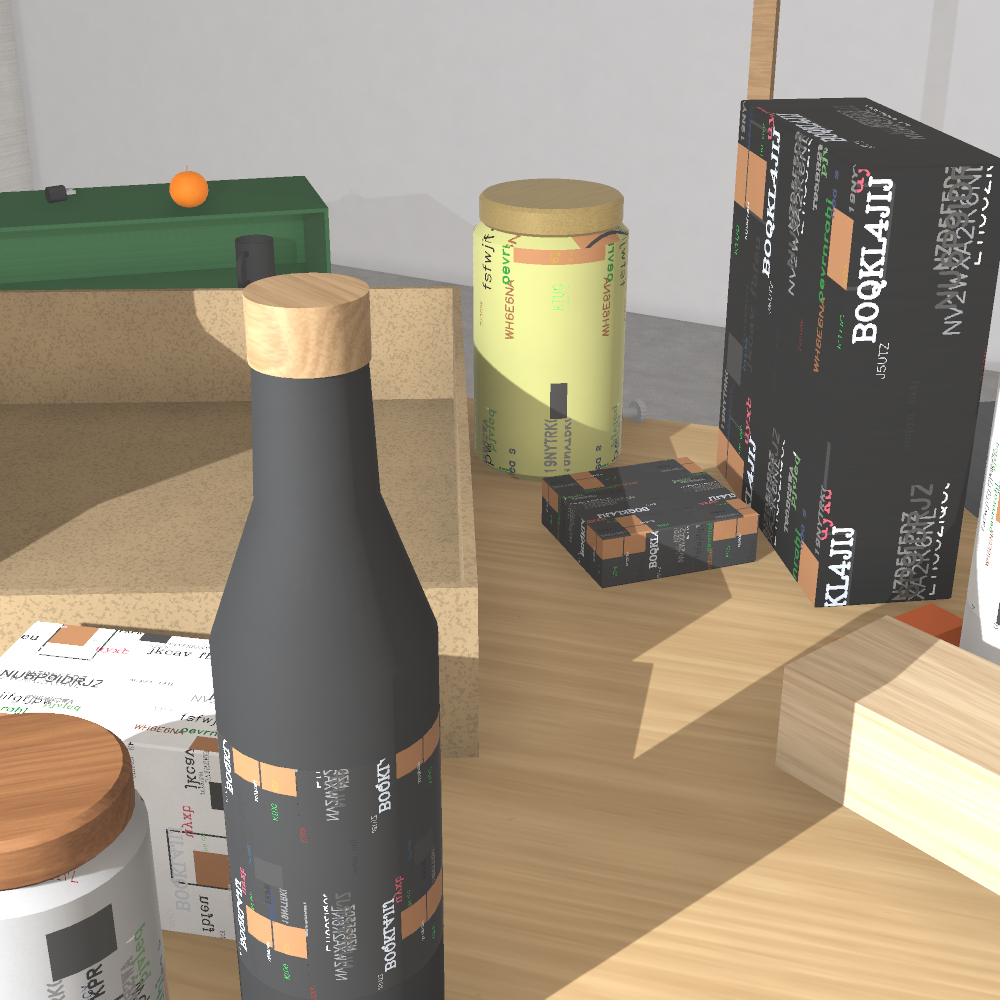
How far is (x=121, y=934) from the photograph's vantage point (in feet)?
1.279

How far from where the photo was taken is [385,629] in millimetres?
368

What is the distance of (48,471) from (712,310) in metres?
3.453

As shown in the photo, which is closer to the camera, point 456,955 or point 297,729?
point 297,729

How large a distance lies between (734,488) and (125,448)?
351 mm

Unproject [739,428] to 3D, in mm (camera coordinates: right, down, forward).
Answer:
(129, -38, 795)

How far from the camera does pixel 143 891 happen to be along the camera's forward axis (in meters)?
0.398

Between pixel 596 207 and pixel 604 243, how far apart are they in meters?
0.019

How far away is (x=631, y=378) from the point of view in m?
3.750

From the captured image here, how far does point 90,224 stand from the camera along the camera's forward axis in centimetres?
245.6

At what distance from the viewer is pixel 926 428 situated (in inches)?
25.99

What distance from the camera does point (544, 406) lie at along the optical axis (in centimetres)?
80.0

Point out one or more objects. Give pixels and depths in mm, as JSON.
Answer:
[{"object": "jar", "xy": [549, 326], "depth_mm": 781}, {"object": "bottle", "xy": [326, 679], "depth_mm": 363}]

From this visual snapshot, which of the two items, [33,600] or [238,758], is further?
[33,600]

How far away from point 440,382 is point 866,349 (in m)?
0.352

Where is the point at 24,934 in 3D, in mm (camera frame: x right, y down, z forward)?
(-119, 109, 370)

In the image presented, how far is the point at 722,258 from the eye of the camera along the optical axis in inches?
160.10

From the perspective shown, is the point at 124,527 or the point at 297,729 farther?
the point at 124,527
